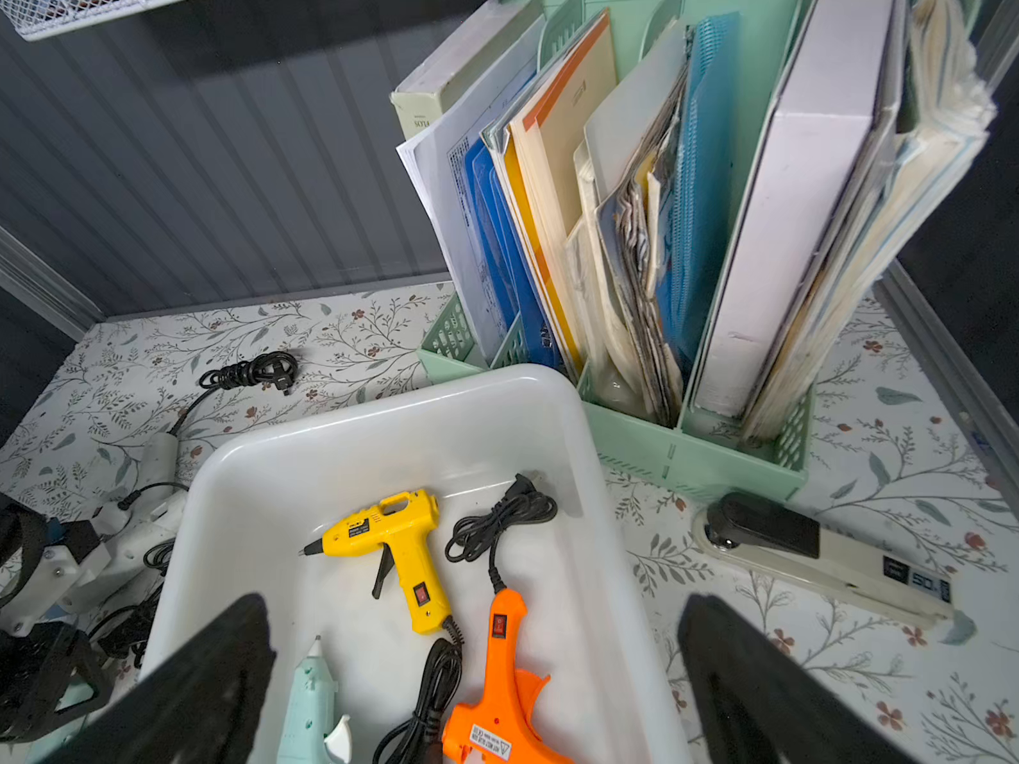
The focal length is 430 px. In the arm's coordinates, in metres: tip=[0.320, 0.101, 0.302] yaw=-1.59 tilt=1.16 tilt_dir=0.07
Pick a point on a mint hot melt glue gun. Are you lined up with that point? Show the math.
Mint hot melt glue gun: pixel (307, 722)
Where the gripper would land, going straight down: (567, 711)
Offset right in the picture ≈ -0.190 m
Offset up in the picture ≈ -0.008 m
Picture right, in the arm's axes = (cos(yaw), sin(yaw)) = (cos(-1.59), sin(-1.59)) = (-0.019, -1.000)
Picture up, in the arm's axes = (-sin(yaw), cos(yaw)) = (1.000, -0.019)
Move = offset right × picture right + offset up × picture up = -0.190 × (-0.019, -1.000) + (-0.008) × (1.000, -0.019) = (-0.004, 0.190) m
Goal = tip + move = (0.320, 0.101) + (-0.004, 0.190) = (0.316, 0.291) m
Length of the move = √((-0.004)² + 0.190²) = 0.190 m
Lined up (within 0.02 m)? 0.190 ≥ 0.02, so no
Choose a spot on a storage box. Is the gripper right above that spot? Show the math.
Storage box: pixel (448, 439)
Where the gripper would land, going straight down: (567, 711)
Offset right in the picture ≈ -0.078 m
Offset up in the picture ≈ 0.174 m
Picture right, in the arm's axes = (cos(yaw), sin(yaw)) = (cos(-1.59), sin(-1.59)) = (-0.019, -1.000)
Picture up, in the arm's axes = (-sin(yaw), cos(yaw)) = (1.000, -0.019)
Move = offset right × picture right + offset up × picture up = -0.078 × (-0.019, -1.000) + 0.174 × (1.000, -0.019) = (0.175, 0.075) m
Goal = tip + move = (0.320, 0.101) + (0.175, 0.075) = (0.495, 0.176) m
Length of the move = √(0.175² + 0.075²) = 0.190 m
Lined up (within 0.02 m)? 0.190 ≥ 0.02, so no
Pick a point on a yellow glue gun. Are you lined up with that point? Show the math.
Yellow glue gun: pixel (393, 527)
Where the gripper would land, going straight down: (567, 711)
Offset right in the picture ≈ -0.139 m
Offset up in the picture ≈ 0.123 m
Picture right, in the arm's axes = (cos(yaw), sin(yaw)) = (cos(-1.59), sin(-1.59)) = (-0.019, -1.000)
Picture up, in the arm's axes = (-sin(yaw), cos(yaw)) = (1.000, -0.019)
Move = offset right × picture right + offset up × picture up = -0.139 × (-0.019, -1.000) + 0.123 × (1.000, -0.019) = (0.126, 0.137) m
Goal = tip + move = (0.320, 0.101) + (0.126, 0.137) = (0.446, 0.238) m
Length of the move = √(0.126² + 0.137²) = 0.186 m
Lined up (within 0.02 m)? 0.186 ≥ 0.02, so no
